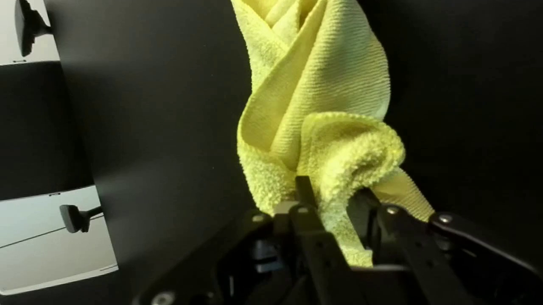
<question>yellow-green cloth visible?</question>
<answer>yes</answer>
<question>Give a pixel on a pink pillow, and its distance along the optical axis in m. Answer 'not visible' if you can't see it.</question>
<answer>not visible</answer>
<question>How far off is the spot at [507, 79] from whoever took this picture, in m? Reply in plain English.</question>
<answer>From the lens, the spot at [507, 79] is about 0.152 meters away.</answer>
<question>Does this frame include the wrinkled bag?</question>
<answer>no</answer>
